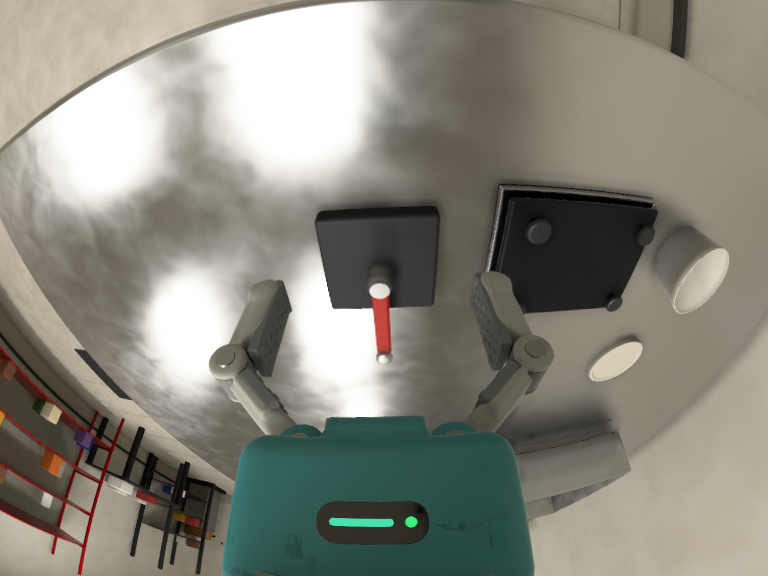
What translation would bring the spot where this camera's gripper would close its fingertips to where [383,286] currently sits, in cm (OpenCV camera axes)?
(0.1, -0.2, 12.9)

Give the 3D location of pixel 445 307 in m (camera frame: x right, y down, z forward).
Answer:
(0.065, 0.021, 0.334)

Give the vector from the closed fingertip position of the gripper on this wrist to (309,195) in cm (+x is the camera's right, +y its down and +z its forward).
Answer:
(-5.9, -7.6, 12.9)

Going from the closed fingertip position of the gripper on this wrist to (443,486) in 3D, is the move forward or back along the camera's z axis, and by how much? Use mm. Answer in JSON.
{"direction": "back", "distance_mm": 72}

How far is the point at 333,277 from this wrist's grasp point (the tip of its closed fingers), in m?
0.166

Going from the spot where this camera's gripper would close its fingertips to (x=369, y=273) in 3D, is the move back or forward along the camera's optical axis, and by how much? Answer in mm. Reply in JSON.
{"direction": "forward", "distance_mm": 138}

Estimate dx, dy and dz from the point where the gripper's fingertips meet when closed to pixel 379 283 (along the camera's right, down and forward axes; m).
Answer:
(-0.002, -0.004, 0.127)

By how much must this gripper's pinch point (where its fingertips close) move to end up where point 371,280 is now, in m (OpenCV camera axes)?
(-0.008, -0.007, 0.131)

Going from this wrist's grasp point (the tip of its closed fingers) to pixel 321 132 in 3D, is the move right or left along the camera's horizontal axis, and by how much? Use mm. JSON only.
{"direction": "left", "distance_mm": 44}

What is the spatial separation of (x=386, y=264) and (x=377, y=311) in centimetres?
4.0

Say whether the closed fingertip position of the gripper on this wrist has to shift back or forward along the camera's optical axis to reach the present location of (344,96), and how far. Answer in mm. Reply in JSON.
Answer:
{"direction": "forward", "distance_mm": 77}

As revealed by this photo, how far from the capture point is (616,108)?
0.187 m

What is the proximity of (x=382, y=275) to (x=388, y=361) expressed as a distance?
0.098 meters

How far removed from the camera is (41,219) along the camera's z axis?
0.235m

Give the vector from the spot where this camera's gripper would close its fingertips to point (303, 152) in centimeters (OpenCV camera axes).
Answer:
(-6.0, -10.4, 10.5)

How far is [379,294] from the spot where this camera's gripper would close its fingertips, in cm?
13.5

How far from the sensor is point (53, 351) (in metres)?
2.003

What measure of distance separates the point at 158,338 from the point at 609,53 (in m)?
0.600

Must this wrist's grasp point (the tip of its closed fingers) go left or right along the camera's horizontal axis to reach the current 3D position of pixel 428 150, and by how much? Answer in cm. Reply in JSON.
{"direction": "right", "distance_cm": 3.5}

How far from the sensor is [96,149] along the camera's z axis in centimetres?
19.8
